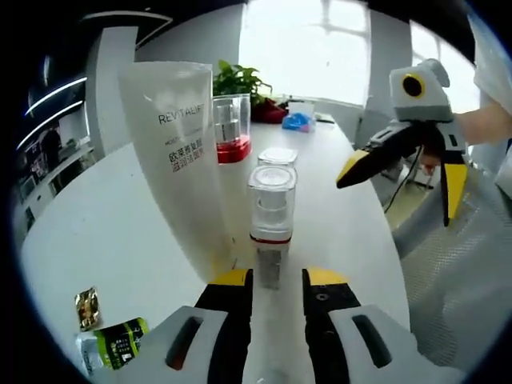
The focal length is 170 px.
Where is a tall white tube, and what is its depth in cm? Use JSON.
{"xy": [180, 152], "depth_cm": 6.5}
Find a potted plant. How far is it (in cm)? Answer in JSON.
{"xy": [236, 80], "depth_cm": 72.3}
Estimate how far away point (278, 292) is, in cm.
15.3
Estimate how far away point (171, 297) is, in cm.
13.4
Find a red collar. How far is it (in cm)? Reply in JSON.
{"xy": [234, 150], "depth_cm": 11.4}
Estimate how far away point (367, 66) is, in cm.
137.6
